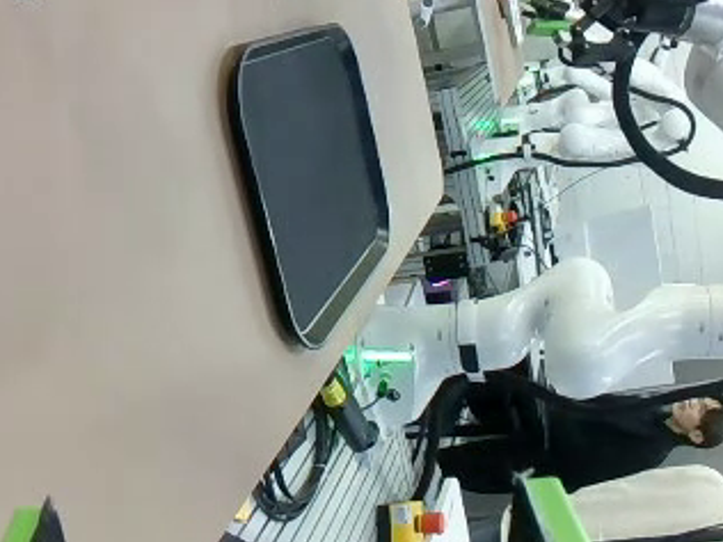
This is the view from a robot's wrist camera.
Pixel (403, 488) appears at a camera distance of 4.7 ft.
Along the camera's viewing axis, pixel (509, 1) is 9.4 ft out.
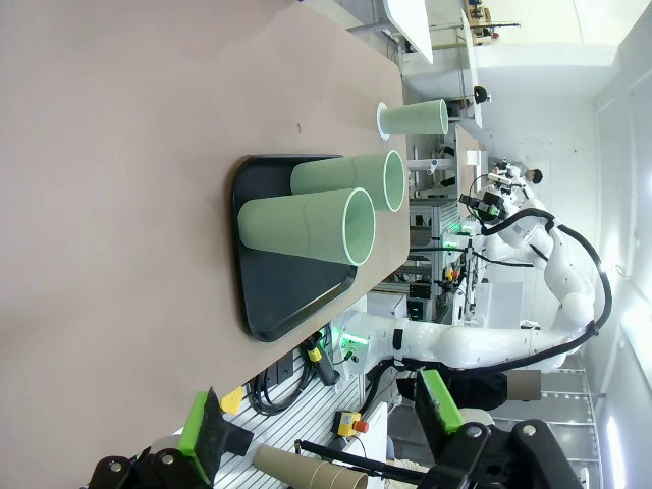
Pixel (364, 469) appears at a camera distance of 2.3 ft.
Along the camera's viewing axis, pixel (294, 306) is 1.9 ft out.
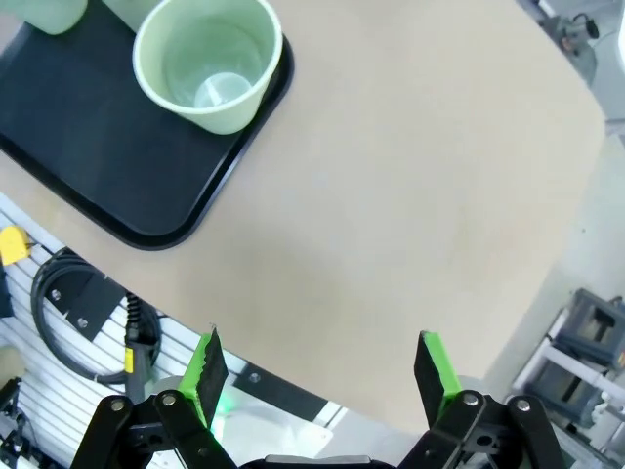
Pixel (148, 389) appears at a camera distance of 1.5 ft.
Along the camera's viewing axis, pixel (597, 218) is 5.0 ft out.
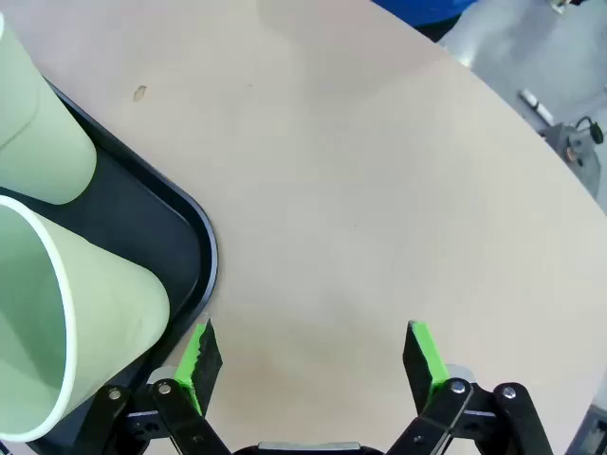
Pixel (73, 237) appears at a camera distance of 0.4 ft.
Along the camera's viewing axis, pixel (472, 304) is 0.9 ft out.
